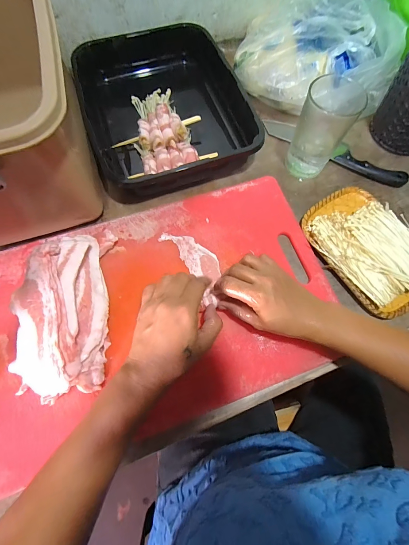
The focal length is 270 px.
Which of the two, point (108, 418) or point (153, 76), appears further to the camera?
point (153, 76)

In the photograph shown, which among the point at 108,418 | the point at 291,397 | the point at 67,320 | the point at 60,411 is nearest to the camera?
the point at 108,418

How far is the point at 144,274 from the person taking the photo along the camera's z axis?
0.36 m

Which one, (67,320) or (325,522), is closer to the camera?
(325,522)

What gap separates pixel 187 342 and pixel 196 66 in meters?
0.49

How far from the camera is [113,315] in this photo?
35.0 cm

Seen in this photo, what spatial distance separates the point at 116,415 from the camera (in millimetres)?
258

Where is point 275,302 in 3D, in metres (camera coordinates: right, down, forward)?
(0.074, 0.031, 0.281)

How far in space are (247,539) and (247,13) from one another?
0.73m

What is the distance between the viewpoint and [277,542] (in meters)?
0.20

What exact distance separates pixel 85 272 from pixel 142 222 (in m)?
0.10

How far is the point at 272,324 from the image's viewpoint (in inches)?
11.40

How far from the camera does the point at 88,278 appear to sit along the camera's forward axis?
336 millimetres

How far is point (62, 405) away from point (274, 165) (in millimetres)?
435

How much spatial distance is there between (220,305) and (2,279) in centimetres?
28.5

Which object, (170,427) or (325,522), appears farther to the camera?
(170,427)

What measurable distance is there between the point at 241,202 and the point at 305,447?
14.36 inches

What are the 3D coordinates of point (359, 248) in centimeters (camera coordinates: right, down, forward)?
(21.1, -3.3, 35.6)

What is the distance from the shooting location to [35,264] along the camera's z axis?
0.30 metres

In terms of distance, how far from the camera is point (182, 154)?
1.317 feet

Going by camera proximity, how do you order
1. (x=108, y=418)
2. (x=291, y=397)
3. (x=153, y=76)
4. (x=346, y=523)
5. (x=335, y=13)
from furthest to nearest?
(x=291, y=397) > (x=153, y=76) > (x=335, y=13) > (x=108, y=418) > (x=346, y=523)

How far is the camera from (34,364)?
10.93 inches

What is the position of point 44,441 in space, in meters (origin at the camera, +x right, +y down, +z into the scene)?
(-0.171, 0.180, 0.312)
